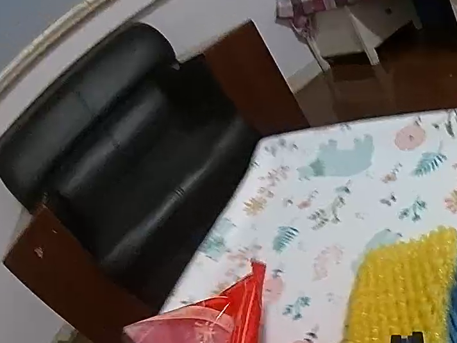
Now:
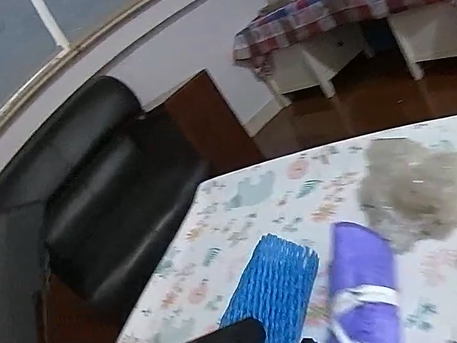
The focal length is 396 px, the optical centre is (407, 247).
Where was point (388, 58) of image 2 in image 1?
[435, 31]
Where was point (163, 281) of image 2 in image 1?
[212, 264]
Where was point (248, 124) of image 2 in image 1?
[288, 83]
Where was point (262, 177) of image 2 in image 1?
[357, 142]
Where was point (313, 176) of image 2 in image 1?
[434, 149]
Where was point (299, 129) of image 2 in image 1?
[337, 95]
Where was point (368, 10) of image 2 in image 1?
out of view
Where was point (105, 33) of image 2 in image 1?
out of view
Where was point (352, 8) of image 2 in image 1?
out of view
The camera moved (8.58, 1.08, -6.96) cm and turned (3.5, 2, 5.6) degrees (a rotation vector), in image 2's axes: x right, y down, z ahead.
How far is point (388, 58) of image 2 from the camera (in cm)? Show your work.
Match in image 1: (435, 31)
Lens distortion: too large to triangulate
Estimated depth ~ 191.2 cm
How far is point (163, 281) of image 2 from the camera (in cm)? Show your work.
Match in image 1: (212, 264)
Lens distortion: too large to triangulate
Estimated depth ~ 33.6 cm
